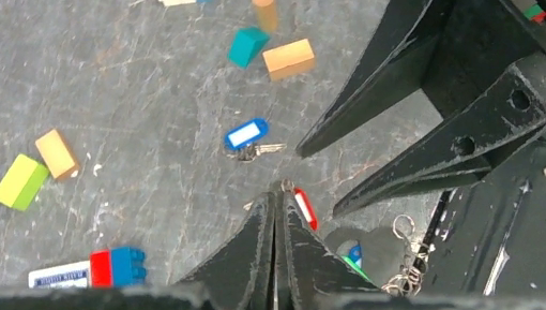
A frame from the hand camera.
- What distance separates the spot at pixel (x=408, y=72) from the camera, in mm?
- The depth is 225 millimetres.
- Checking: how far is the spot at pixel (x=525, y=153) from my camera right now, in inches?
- Estimated at 17.7 inches.
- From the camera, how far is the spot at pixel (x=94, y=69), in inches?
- 20.8 inches from the camera.
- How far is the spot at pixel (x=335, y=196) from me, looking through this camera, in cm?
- Close to 45.9 centimetres.
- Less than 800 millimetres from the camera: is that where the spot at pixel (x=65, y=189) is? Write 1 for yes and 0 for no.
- 1
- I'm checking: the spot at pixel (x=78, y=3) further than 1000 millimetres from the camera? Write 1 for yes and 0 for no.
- 0
